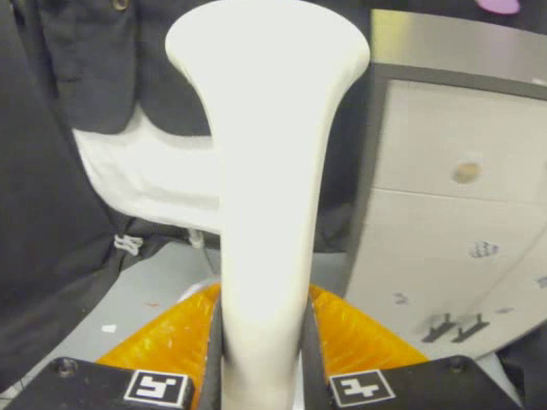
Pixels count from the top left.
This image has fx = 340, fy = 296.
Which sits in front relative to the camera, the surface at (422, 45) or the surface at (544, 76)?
The surface at (544, 76) is closer to the camera.
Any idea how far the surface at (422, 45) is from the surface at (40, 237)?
About 139.9 cm apart.
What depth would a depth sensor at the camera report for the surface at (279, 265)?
Close to 12.3 cm.
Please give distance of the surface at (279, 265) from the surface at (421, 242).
Close to 38.1 cm.
